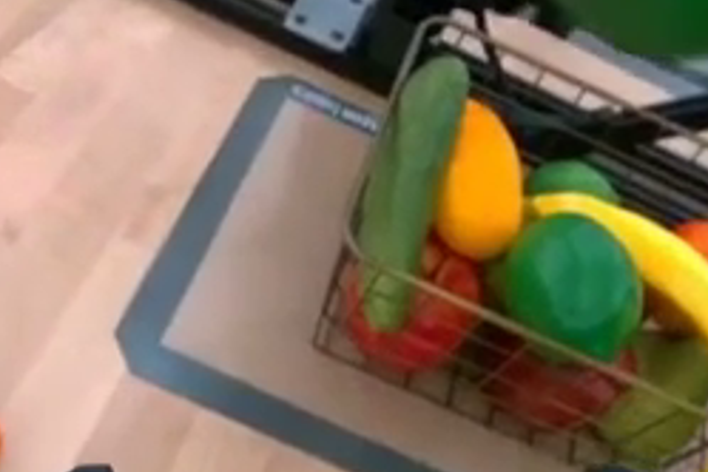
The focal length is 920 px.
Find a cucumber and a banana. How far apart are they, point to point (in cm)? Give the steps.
Cucumber: at (410, 154), depth: about 49.8 cm
Banana: at (700, 291), depth: about 48.4 cm
Difference in the image plane: about 16.8 cm
Depth difference = 49.8 - 48.4 = 1.4 cm
Total distance = sqrt(difference in the image plane^2 + depth difference^2) = sqrt(16.8^2 + 1.4^2) = 16.9 cm
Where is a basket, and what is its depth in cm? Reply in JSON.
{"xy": [518, 382], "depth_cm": 51.1}
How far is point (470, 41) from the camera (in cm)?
74.8
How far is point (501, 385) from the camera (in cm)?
52.5
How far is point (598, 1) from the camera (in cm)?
21.1
